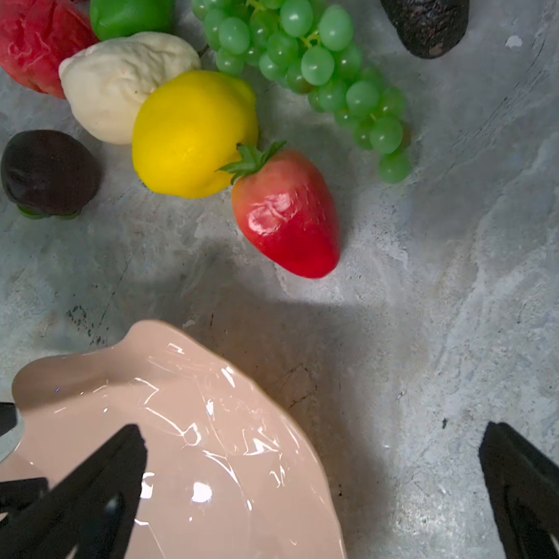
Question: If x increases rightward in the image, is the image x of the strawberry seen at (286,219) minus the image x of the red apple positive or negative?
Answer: positive

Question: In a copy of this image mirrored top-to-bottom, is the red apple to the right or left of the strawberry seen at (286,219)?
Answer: left

